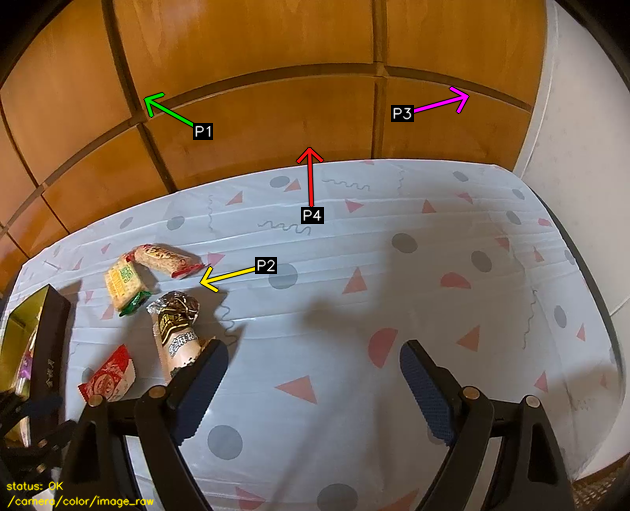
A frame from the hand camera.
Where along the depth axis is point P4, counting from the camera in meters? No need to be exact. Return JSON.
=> {"result_m": 0.37}
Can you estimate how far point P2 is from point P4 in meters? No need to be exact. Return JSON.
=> {"result_m": 0.28}
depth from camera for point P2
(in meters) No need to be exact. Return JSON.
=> {"result_m": 0.25}
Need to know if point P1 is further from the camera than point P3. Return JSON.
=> {"result": false}
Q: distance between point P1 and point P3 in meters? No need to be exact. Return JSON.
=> {"result_m": 0.54}
